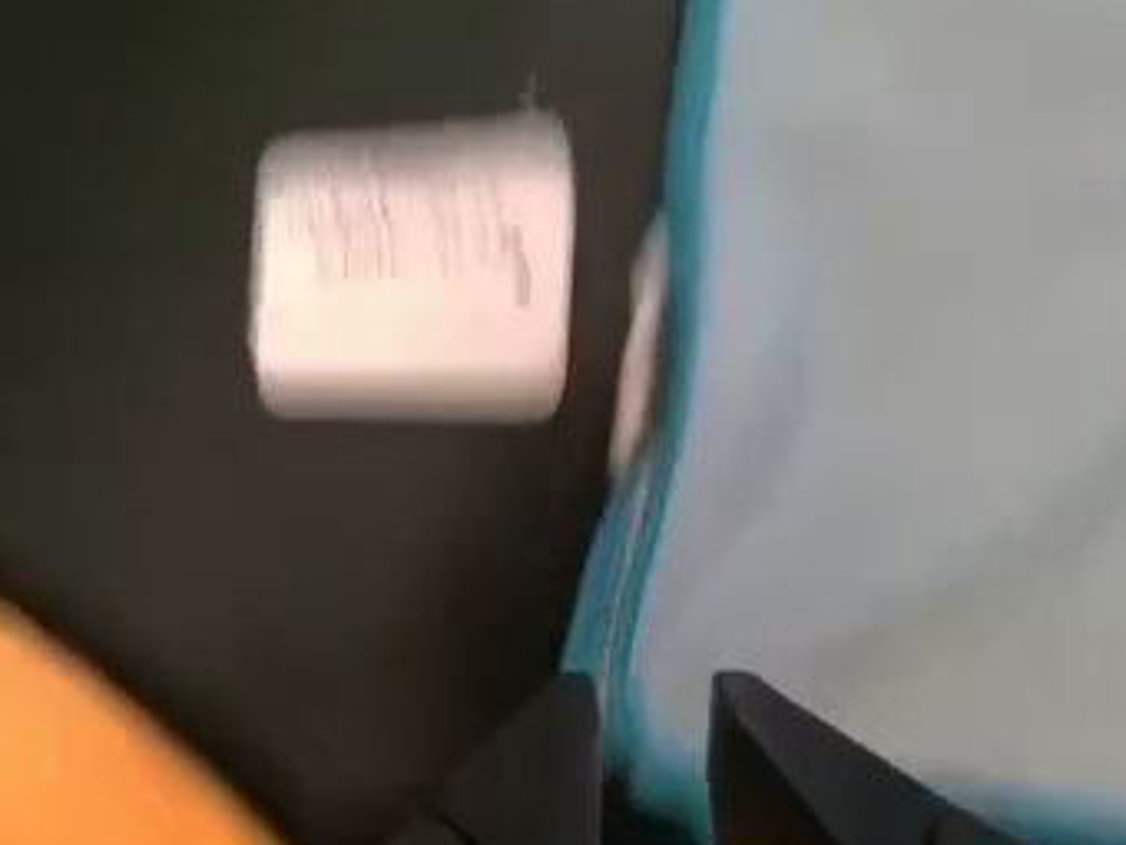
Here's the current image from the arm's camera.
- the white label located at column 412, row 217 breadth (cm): 5
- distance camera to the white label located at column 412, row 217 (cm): 17
